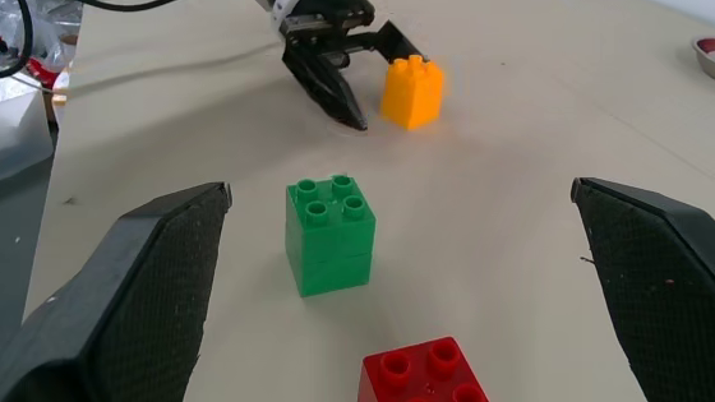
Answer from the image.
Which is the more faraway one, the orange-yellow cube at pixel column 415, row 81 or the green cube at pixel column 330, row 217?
the orange-yellow cube

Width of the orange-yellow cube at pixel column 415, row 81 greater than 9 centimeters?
no

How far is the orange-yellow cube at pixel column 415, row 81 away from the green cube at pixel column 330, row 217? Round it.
around 16 centimeters

